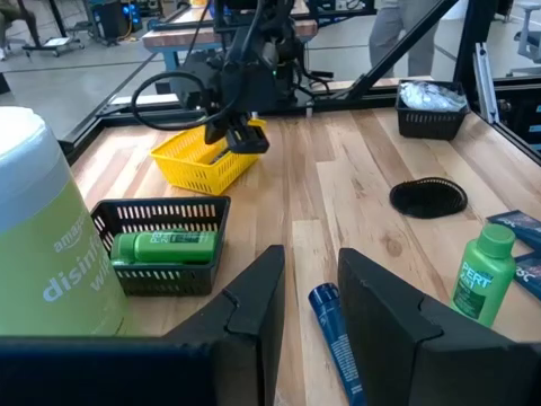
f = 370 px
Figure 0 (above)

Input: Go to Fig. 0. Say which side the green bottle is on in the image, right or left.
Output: Right
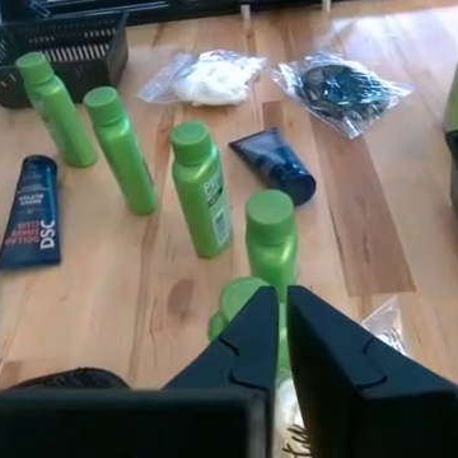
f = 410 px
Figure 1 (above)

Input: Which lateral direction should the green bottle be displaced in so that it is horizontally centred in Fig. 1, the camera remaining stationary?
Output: Right
